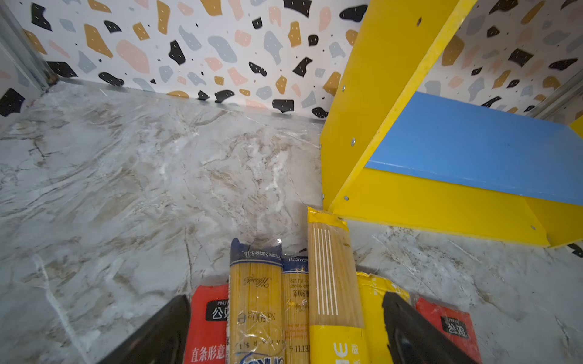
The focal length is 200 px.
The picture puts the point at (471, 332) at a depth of twenty-nine centimetres.
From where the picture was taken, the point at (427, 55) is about seventeen centimetres away.
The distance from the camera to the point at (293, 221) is thirty-six centimetres.
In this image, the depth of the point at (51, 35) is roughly forty centimetres.
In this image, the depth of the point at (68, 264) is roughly twenty-seven centimetres.
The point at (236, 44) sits forty-two centimetres from the camera.
